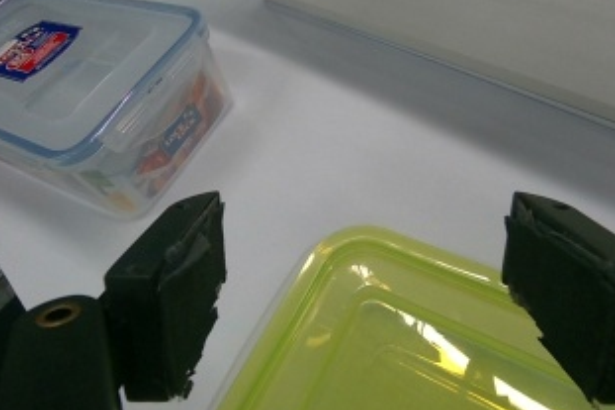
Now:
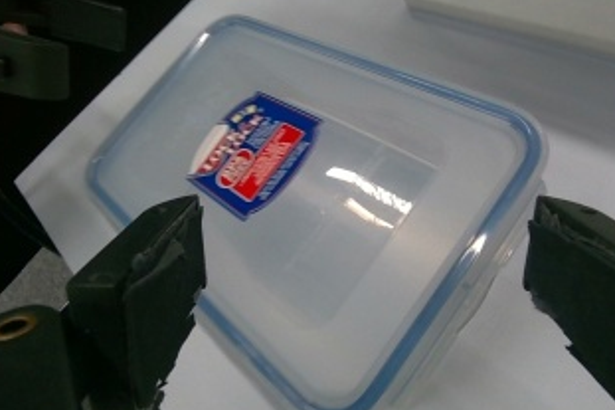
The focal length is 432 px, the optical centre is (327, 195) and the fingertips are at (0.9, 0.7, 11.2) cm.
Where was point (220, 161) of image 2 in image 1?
[9, 57]
